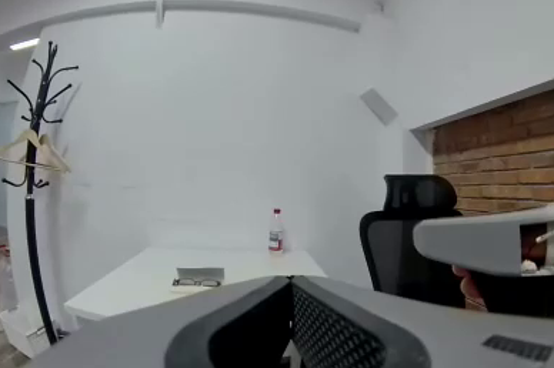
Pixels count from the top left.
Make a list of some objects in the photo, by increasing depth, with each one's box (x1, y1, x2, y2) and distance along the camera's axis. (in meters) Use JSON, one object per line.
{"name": "black mesh office chair", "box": [360, 175, 464, 307], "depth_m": 0.731}
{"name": "clear plastic bottle", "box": [268, 208, 284, 254], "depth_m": 0.984}

